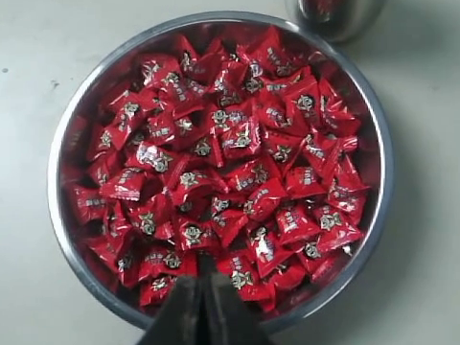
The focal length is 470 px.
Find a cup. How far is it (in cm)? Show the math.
Location: (337, 6)
Edge pixels: (287, 8), (382, 8)
Span in the image = 382 - 287 = 95 px
True span ≈ 6.7 cm
Depth = focal length × true span / span in the image = 470 × 6.7 / 95 = 33.1 cm
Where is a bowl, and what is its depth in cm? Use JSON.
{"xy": [374, 162], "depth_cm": 31.1}
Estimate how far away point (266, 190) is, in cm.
32.6
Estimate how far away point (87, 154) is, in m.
0.35
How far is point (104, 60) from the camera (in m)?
0.35
